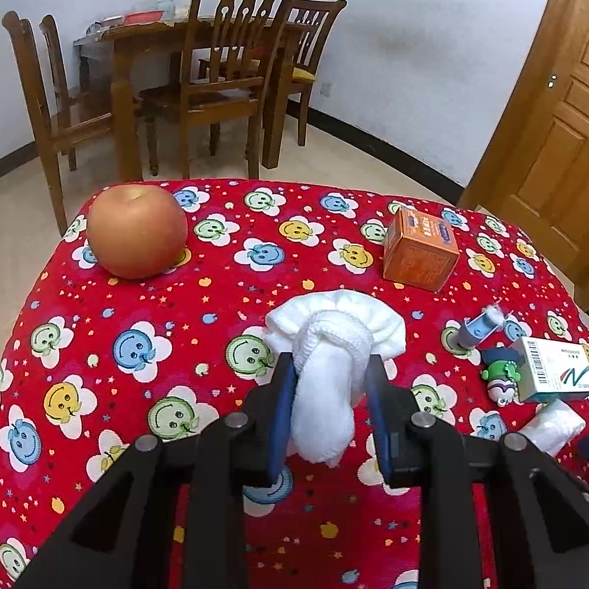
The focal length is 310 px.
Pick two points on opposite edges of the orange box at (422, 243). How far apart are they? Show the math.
Actual size ≈ 6.0 cm
Endpoints: (411, 285), (430, 214)
Apparent size = √((430 - 411)² + (285 - 214)²) = 73 px
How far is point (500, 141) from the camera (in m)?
1.24
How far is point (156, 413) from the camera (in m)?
0.13
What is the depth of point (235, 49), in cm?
74.6
